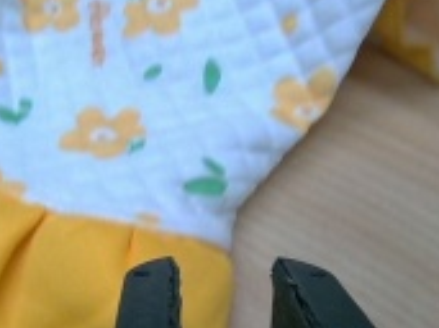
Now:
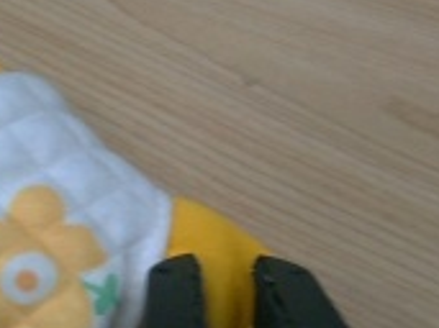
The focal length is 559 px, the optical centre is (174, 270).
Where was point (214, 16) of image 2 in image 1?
out of view
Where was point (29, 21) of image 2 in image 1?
out of view
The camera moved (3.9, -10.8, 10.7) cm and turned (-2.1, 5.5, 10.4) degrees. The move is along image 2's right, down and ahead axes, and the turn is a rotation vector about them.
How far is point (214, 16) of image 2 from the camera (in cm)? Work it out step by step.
Match in image 1: out of view, so can't triangulate
Depth ~ 15.6 cm
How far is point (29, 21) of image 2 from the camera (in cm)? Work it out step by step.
Match in image 1: out of view, so can't triangulate
Depth ~ 15.9 cm
